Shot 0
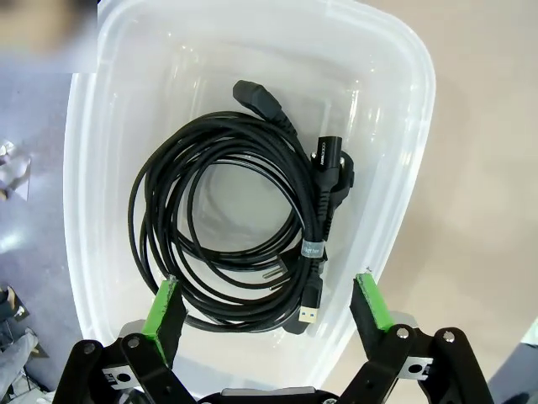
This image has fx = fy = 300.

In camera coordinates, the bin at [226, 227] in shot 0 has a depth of 29.1 cm.
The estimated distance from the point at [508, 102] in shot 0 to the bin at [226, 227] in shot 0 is 30.7 cm.
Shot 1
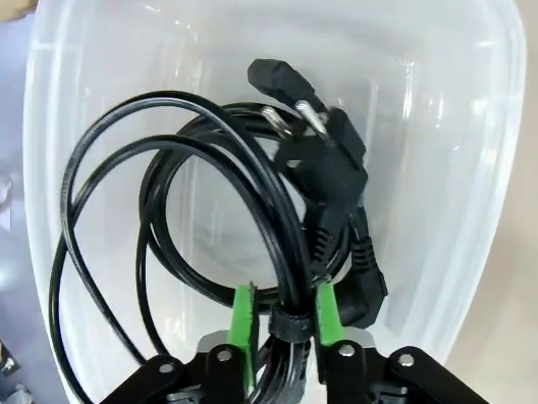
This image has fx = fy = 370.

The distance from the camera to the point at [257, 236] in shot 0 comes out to 28.9 cm.
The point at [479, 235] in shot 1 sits 12.5 cm from the camera.
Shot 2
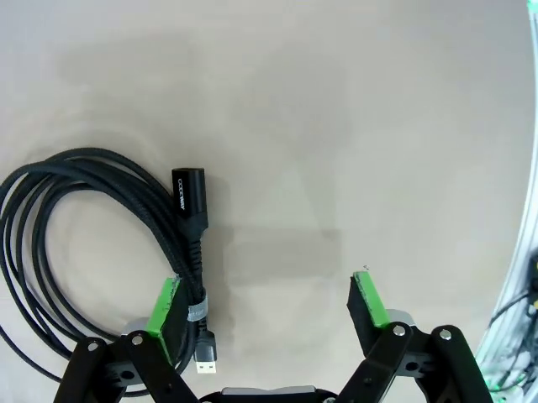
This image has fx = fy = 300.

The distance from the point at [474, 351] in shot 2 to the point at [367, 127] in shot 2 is 22.0 cm.
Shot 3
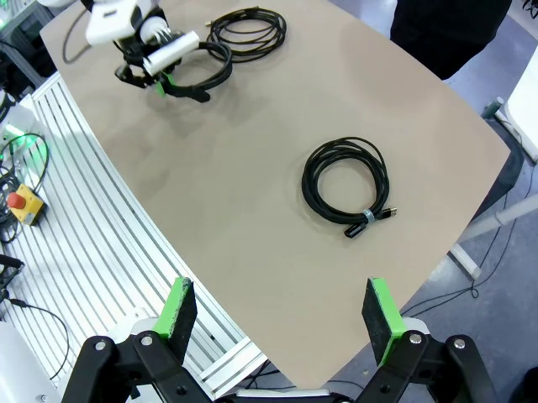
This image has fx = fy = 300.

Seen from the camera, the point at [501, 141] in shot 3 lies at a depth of 48.3 cm.
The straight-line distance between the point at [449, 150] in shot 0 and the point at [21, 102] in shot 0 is 197.3 cm.
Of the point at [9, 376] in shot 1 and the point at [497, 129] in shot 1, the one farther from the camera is the point at [9, 376] in shot 1.
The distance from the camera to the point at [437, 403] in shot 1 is 7.9 cm.
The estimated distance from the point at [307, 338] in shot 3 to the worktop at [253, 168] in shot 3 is 27.1 cm.
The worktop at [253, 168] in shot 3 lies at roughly 47.7 cm from the camera.
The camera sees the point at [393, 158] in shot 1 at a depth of 22.6 cm.
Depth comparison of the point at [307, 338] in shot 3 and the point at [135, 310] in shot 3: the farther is the point at [135, 310] in shot 3.
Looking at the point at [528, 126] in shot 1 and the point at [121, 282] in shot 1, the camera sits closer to the point at [528, 126] in shot 1.
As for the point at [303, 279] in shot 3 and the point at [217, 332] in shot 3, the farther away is the point at [217, 332] in shot 3.
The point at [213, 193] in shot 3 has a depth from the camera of 46.8 cm.
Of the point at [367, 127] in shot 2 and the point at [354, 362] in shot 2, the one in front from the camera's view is the point at [367, 127] in shot 2.
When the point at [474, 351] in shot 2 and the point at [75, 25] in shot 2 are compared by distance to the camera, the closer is the point at [75, 25] in shot 2.
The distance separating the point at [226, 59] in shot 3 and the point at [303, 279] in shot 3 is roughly 40.0 cm.
